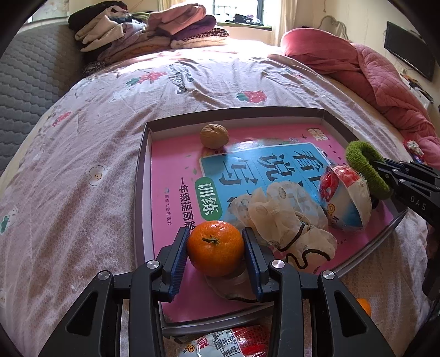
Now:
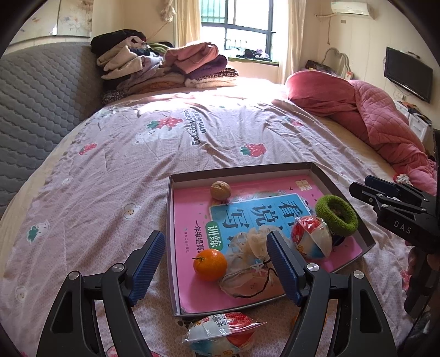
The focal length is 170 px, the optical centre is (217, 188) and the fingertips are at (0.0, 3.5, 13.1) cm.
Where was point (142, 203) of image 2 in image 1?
[112, 163]
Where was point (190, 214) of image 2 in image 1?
[173, 170]
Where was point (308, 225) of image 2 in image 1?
[344, 176]
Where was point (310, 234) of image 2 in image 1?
[347, 188]
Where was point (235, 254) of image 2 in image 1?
[242, 223]
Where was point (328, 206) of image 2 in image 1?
[362, 154]
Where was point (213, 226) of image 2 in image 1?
[206, 184]
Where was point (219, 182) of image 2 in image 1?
[212, 124]
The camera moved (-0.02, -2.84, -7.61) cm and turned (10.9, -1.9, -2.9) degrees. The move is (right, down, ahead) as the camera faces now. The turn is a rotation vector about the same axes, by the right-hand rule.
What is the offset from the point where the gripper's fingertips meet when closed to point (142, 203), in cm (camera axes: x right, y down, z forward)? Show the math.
In image 1: (112, 163)
Lens distortion: too large to triangulate
Depth ~ 27.3 cm
Right of the camera ~ -12.9 cm
Down from the camera ~ 2.6 cm
Offset = (right, down, depth) - fingertips = (-12.9, 2.6, 27.3) - (0.0, 3.5, 13.1) = (-12.9, -0.9, 14.2) cm
Between the fingers? no
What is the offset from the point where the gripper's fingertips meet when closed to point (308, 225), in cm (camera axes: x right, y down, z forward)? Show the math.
In image 1: (344, 176)
Lens distortion: too large to triangulate
Depth ~ 18.8 cm
Right of the camera ~ 11.5 cm
Down from the camera ~ 4.7 cm
Offset = (right, down, depth) - fingertips = (11.5, 4.7, 18.8) - (0.0, 3.5, 13.1) = (11.5, 1.2, 5.7) cm
Between the fingers? no
